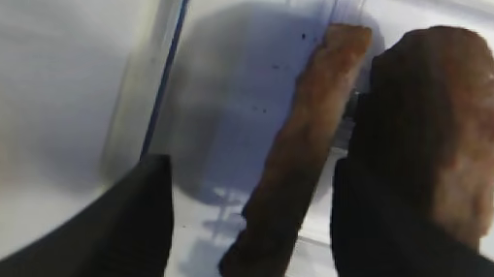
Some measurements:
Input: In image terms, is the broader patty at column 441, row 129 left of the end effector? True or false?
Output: false
